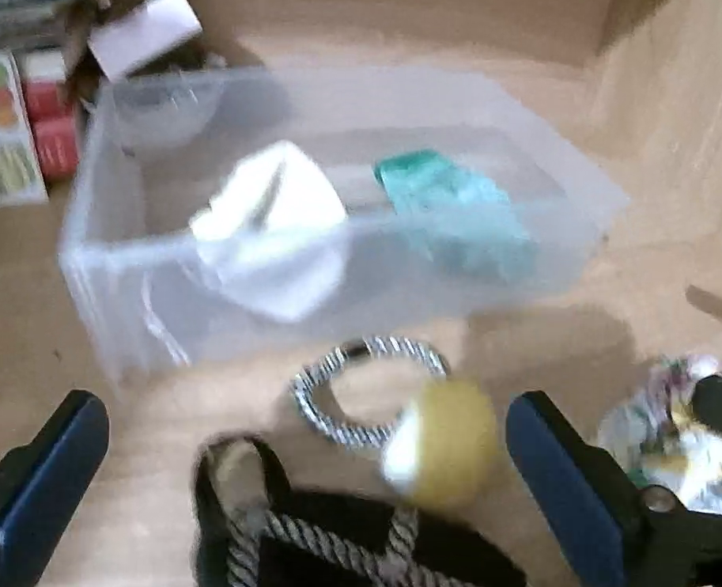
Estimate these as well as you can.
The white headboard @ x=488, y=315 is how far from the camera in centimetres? no white headboard in view
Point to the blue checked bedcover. not in view
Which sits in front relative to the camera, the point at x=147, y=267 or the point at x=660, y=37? the point at x=147, y=267
